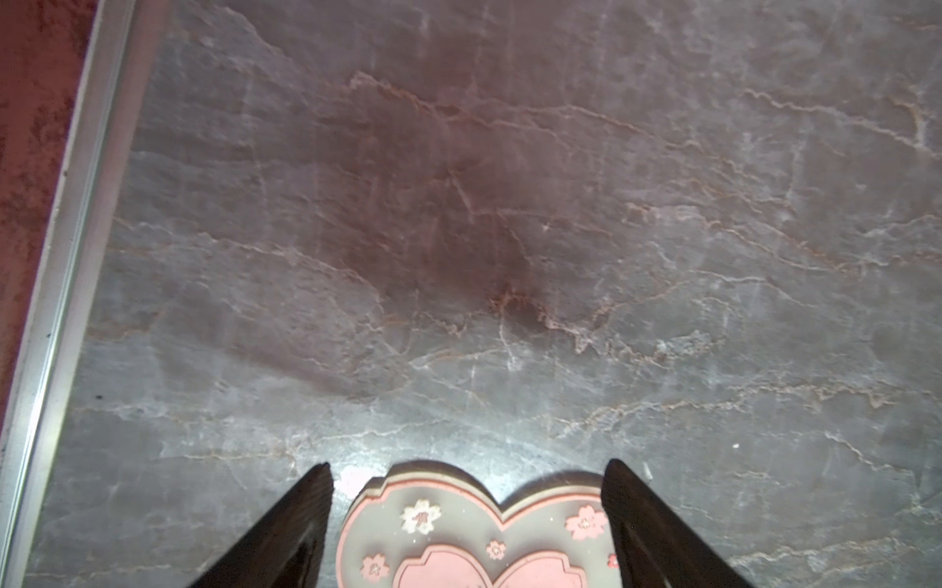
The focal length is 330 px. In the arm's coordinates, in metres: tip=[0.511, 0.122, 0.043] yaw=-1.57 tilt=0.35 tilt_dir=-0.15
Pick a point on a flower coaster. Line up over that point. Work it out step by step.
Flower coaster: pixel (427, 533)
Where the gripper would land: (460, 430)
Gap right in the image: about -0.013 m
Gap up in the image: about -0.038 m
Image right, in the arm's axes = (cos(yaw), sin(yaw)) = (cos(-1.57), sin(-1.57)) = (0.001, -1.000)
Image up, in the arm's axes = (-sin(yaw), cos(yaw)) = (1.000, 0.001)
Move = gap right * image right + gap up * image up = -0.013 * (0.001, -1.000) + (-0.038) * (1.000, 0.001) = (-0.038, 0.013) m
Goal = tip + move = (0.511, 0.122) + (-0.038, 0.013) = (0.473, 0.135) m
Distance to move = sqrt((-0.038)^2 + 0.013^2) = 0.040 m
Lined up already (within 0.02 m)? 0.040 >= 0.02, so no
